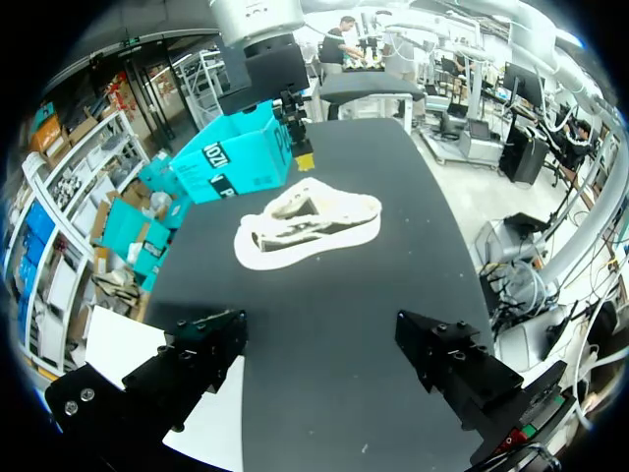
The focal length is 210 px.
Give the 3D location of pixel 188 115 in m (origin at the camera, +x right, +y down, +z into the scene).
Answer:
(-2.343, -2.233, 2.617)

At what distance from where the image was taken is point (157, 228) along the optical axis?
102.7 cm

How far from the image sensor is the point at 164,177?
155.6 cm

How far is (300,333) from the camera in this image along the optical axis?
0.282 m

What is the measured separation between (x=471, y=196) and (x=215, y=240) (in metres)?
1.728

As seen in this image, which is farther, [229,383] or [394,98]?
[394,98]

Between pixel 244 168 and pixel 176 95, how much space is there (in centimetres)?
374.5

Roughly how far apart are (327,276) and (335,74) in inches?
90.88

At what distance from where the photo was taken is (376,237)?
36.0 centimetres

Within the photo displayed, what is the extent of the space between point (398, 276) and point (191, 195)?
1.838ft

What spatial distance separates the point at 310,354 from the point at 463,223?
1.380 m

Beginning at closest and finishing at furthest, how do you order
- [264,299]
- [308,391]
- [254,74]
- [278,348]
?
1. [254,74]
2. [308,391]
3. [278,348]
4. [264,299]

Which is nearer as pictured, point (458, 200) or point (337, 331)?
point (337, 331)

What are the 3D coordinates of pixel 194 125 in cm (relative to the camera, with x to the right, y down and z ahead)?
(-226.2, -208.0, 278.0)

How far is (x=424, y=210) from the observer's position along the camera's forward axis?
1.247ft

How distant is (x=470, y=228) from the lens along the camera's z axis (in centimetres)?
114.5

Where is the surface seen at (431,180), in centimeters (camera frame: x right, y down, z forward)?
(26.6, -14.6, 43.2)

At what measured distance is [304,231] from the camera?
308 mm

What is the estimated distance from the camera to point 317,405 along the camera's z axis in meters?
0.214

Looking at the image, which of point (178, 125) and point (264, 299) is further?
point (178, 125)

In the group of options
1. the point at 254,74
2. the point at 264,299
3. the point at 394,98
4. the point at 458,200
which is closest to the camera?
the point at 254,74

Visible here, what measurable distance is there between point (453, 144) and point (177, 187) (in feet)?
9.323

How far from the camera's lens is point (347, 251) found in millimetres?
355
